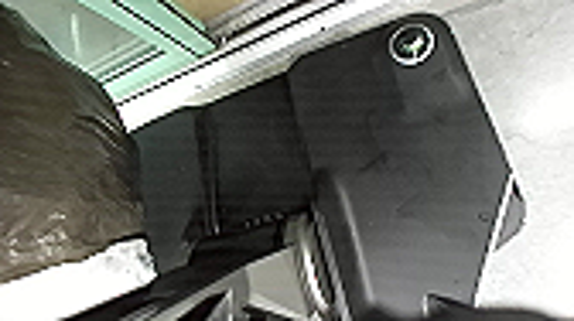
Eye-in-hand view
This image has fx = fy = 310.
Next, the distance between the spot at pixel (387, 281) and the spot at pixel (507, 100). Measure in centimeters.
=> Roughly 48.8 cm
Checking: how far is the spot at pixel (97, 227) from the spot at pixel (292, 305), in centimeters?
=> Roughly 20.3 cm
Looking at this photo, what's the depth of the spot at pixel (387, 281), in centimeters?
=> Roughly 37.4 cm
How far back from the lens is the spot at pixel (411, 295), in centimeters?
=> Roughly 36.3 cm
Tell me if the spot at pixel (97, 227) is beyond 61 cm from the camera. Return a boolean.
=> False
